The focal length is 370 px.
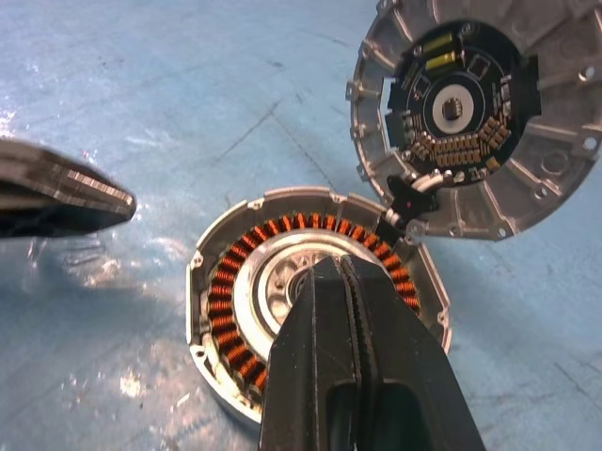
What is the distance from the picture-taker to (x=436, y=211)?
0.139 m

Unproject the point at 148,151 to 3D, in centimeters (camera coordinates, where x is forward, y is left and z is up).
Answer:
(21.5, 8.7, 4.3)

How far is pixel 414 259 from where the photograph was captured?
150mm

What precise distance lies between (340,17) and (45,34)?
23.7cm

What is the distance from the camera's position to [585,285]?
7.35 inches

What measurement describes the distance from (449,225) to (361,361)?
0.088 m

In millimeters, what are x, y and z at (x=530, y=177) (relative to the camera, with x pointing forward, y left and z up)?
(108, -68, 14)

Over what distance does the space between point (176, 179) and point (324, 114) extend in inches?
4.25

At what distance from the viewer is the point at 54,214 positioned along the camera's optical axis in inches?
4.72

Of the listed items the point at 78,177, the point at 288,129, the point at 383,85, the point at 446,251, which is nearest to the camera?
the point at 78,177

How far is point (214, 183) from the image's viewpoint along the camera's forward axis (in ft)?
0.677

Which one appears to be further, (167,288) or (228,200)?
(228,200)

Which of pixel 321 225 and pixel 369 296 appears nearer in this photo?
pixel 369 296

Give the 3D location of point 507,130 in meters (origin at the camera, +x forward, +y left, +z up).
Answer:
(0.115, -0.065, 0.030)

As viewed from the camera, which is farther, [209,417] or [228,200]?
[228,200]

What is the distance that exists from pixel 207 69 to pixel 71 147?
0.361 feet

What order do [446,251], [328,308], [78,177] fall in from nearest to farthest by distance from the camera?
[328,308] < [78,177] < [446,251]

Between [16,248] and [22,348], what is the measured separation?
0.050 m

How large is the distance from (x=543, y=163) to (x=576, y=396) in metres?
0.111

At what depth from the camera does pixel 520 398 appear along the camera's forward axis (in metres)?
0.151

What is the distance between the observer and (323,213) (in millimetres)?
165

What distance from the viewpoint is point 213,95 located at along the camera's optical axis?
0.823 feet

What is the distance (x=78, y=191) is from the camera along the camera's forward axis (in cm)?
12.0
